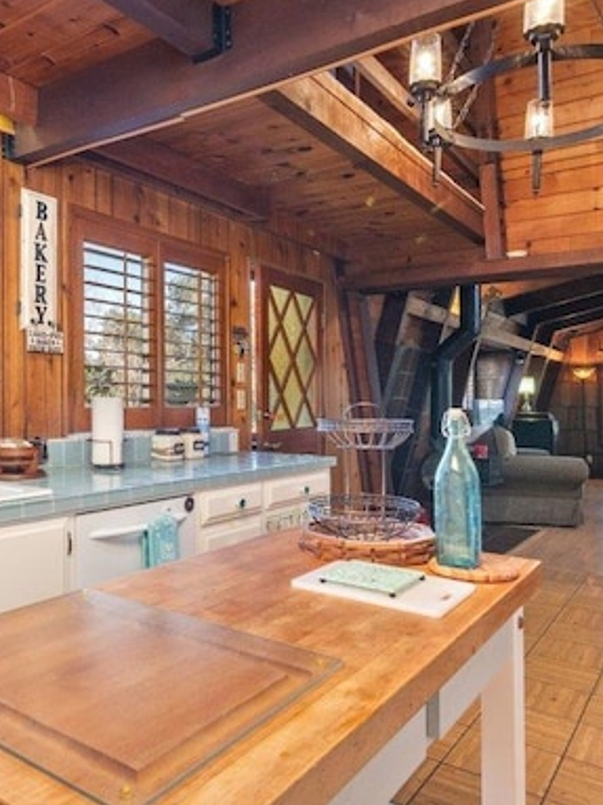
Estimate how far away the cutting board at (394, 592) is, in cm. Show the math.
Opposite edges: (291, 583), (475, 590)
Physical size: about 33.8 cm
Size in the image = sqrt((475 - 291)^2 + (590 - 583)^2) = 184 px
Focal length: about 650 px
Distance from the camera = focal length * physical size / size in the image = 650 * 33.8 / 184 = 119.4 cm
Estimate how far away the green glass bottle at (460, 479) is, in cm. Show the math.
Opposite edges: (458, 408), (456, 570)
Physical size: about 33.1 cm
Size in the image = sqrt((458 - 456)^2 + (570 - 408)^2) = 162 px
Distance from the camera = focal length * physical size / size in the image = 650 * 33.1 / 162 = 132.8 cm
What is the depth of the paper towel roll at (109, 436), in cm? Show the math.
Opposite edges: (106, 395), (106, 468)
Physical size: about 32.6 cm
Size in the image = 468 - 395 = 73 px
Distance from the camera = focal length * physical size / size in the image = 650 * 32.6 / 73 = 290.3 cm
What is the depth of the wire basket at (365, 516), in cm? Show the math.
Opposite edges: (307, 512), (421, 521)
Physical size: about 28.8 cm
Size in the image = sqrt((421 - 307)^2 + (521 - 512)^2) = 114 px
Distance from the camera = focal length * physical size / size in the image = 650 * 28.8 / 114 = 164.2 cm
